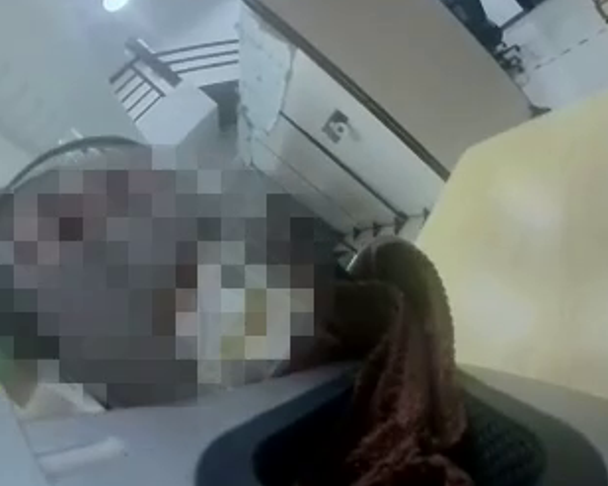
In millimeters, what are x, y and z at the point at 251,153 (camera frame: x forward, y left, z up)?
(3727, 674, 1087)

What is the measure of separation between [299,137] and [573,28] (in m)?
2.740

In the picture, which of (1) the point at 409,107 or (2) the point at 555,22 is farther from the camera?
(2) the point at 555,22

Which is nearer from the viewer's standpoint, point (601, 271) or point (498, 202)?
point (601, 271)

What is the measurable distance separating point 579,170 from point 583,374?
21.1 centimetres

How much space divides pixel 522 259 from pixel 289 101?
6.639 ft

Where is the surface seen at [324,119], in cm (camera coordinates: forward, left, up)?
(186.0, -10.4, 79.4)

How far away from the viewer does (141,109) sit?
4186mm

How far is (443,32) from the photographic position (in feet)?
4.641

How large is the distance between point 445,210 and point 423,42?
1553 millimetres

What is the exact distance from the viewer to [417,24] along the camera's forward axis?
139.3 cm

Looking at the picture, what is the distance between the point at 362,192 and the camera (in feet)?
8.373

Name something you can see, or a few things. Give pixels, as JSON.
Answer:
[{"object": "reddish-brown knitted cloth", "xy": [405, 374]}]

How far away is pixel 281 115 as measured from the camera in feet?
7.379

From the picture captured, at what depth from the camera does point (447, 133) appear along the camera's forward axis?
150.9 cm

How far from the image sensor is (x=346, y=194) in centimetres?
282.2

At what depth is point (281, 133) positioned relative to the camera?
256.6 cm

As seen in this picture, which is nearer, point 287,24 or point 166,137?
point 287,24
